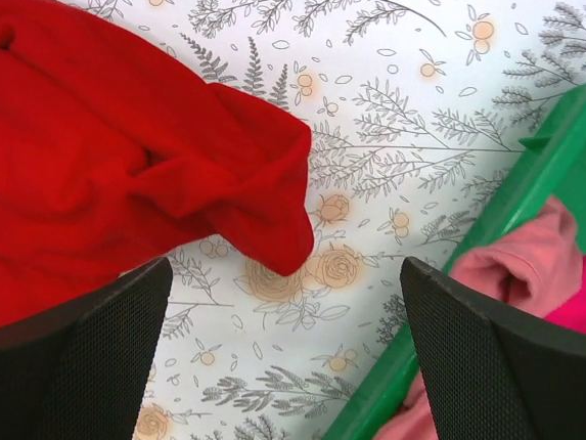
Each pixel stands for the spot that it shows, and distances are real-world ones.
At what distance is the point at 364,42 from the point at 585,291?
0.645 feet

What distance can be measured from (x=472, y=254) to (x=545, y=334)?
0.361ft

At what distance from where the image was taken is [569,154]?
198 mm

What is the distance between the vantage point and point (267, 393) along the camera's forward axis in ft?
0.91

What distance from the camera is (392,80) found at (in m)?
0.25

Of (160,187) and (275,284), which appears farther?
(275,284)

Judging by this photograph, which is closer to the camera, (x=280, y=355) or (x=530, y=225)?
(x=530, y=225)

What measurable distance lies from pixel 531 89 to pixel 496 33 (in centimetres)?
4.2

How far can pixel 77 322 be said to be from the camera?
0.281 feet

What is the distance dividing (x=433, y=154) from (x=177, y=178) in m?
0.16

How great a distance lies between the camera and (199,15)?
0.25 meters

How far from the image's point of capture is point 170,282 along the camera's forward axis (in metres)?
0.15

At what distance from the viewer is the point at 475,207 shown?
0.866 feet

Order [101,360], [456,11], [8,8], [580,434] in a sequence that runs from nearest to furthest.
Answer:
[580,434]
[101,360]
[8,8]
[456,11]

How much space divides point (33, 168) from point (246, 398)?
0.20 m

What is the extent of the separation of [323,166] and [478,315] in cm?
18.0

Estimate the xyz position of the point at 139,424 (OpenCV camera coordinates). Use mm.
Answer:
(-107, 143, 279)

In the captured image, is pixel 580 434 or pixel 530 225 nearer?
pixel 580 434

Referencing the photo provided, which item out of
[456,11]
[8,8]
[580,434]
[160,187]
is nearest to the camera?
[580,434]

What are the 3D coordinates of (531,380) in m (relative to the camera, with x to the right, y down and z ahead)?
(0.041, 0.028, 0.070)

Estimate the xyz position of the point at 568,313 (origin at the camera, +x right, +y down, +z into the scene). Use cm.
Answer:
(15.8, 5.4, 23.1)

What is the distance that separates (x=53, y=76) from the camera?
8.03 inches

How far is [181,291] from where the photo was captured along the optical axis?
268 millimetres
